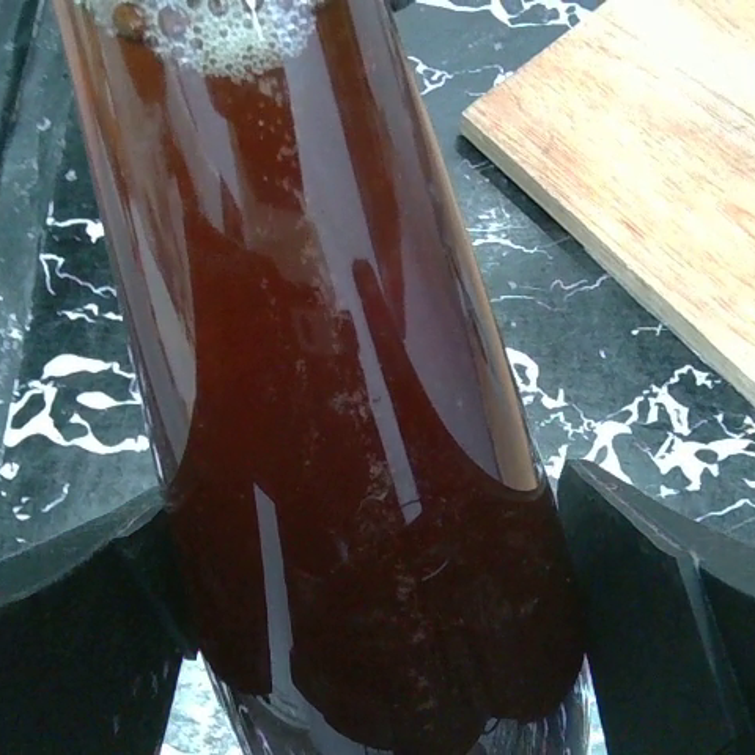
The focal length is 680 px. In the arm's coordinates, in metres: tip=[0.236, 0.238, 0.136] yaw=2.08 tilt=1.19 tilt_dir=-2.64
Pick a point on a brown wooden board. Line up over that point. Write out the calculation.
Brown wooden board: pixel (736, 137)
Spot straight below the gripper: (393, 471)
Gap right in the picture ≈ 0.156 m
Gap up in the picture ≈ 0.168 m
Picture right, in the arm's axes = (cos(yaw), sin(yaw)) = (cos(2.08), sin(2.08)) = (-0.487, 0.873)
Picture up, in the arm's axes = (-sin(yaw), cos(yaw)) = (-0.873, -0.487)
Move = gap right × picture right + gap up × picture up = 0.156 × (-0.487, 0.873) + 0.168 × (-0.873, -0.487) = (-0.223, 0.054) m
Target = tip + move = (0.236, 0.238) + (-0.223, 0.054) = (0.013, 0.292) m
Distance to move = √((-0.223)² + 0.054²) = 0.229 m
Lined up to begin with (within 0.02 m)? 0.229 ≥ 0.02, so no
